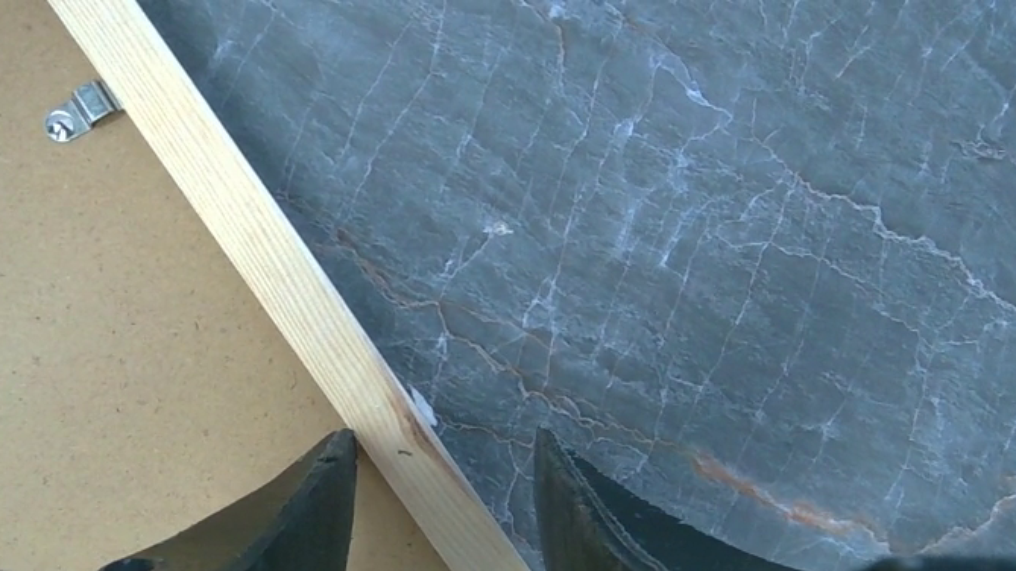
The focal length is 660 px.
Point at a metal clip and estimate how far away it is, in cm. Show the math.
Location: (79, 110)
Endpoints: (49, 134), (108, 92)
Size in pixels = √((108 - 49)² + (134 - 92)²) = 72 px
Real size ≈ 1.6 cm
Depth = focal length · real size / size in pixels = 660 · 1.6 / 72 = 14.7 cm
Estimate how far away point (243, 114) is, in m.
0.161
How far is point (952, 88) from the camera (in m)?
0.185
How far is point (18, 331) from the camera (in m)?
0.148
